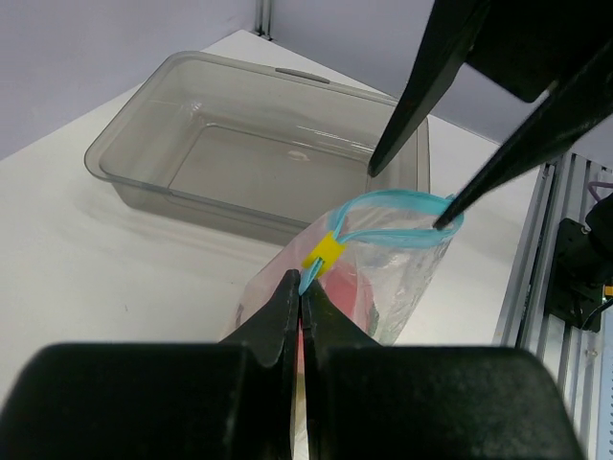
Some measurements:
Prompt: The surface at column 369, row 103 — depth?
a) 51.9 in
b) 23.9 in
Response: b

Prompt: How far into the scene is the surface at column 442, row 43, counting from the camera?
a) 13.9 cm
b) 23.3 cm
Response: a

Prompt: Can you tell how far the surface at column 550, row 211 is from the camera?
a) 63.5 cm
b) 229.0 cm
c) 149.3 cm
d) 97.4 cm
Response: a

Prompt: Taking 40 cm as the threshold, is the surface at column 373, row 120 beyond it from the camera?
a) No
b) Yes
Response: b

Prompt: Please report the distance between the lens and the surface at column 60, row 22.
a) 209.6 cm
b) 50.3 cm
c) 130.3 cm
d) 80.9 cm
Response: b

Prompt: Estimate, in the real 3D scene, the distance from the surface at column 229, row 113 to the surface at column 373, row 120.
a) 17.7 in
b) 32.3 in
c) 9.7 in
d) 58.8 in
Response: c

